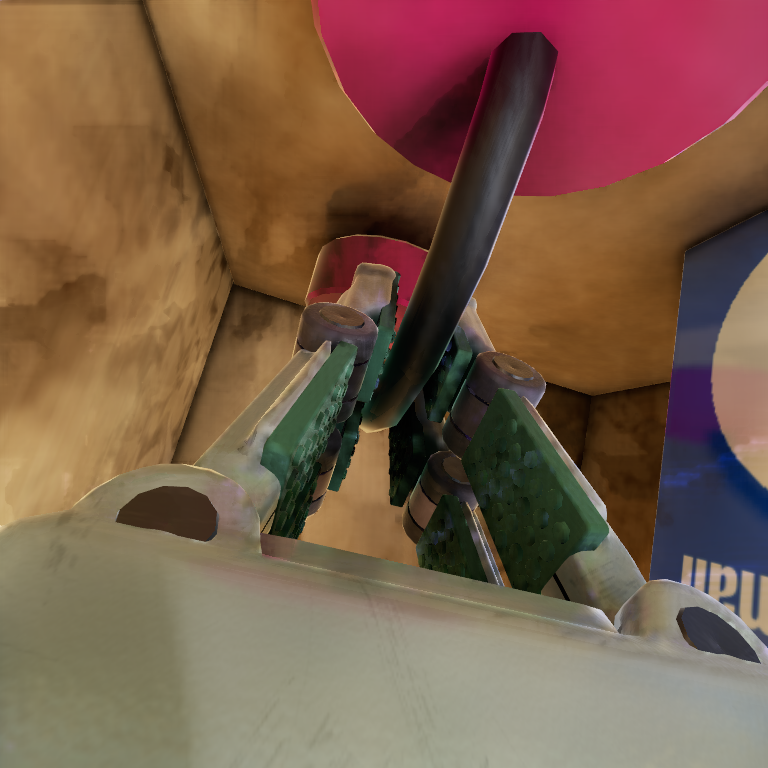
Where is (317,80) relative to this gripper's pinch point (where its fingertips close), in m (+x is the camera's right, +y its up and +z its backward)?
(-0.025, 0.099, -0.016)

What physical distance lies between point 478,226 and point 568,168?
0.036 metres

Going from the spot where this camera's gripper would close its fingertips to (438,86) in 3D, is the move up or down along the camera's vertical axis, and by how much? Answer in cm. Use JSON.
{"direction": "up", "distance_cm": 5.5}

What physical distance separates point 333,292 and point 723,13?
154 millimetres

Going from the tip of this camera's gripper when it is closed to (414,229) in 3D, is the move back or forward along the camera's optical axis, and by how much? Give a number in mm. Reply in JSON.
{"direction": "forward", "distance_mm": 87}

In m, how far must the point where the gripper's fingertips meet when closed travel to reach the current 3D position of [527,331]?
0.204

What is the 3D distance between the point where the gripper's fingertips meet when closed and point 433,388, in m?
0.029

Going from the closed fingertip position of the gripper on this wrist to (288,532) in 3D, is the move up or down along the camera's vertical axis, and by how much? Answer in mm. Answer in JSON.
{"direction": "down", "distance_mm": 30}

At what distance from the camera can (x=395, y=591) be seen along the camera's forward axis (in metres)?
0.037

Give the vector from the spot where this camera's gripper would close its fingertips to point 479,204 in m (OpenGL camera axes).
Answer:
(0.014, 0.028, 0.053)

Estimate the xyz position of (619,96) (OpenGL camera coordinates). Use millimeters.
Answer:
(42, 52, -77)

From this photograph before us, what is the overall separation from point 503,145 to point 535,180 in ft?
0.111

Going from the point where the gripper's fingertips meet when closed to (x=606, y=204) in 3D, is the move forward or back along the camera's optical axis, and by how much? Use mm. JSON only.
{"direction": "forward", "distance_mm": 38}

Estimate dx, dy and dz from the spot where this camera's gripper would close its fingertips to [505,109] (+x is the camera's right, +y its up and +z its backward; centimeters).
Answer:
(1.8, 4.2, 5.8)

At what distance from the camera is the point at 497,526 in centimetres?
7.6

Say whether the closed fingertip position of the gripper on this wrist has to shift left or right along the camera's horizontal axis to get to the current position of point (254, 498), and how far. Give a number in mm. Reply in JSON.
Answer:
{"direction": "left", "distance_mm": 18}

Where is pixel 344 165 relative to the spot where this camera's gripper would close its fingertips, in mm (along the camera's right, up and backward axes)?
(-19, 90, -53)

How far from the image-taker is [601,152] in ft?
0.294

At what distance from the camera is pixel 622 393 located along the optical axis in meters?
0.378

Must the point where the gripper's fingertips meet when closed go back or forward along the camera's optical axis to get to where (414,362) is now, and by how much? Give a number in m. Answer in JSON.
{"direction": "back", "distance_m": 0.034}
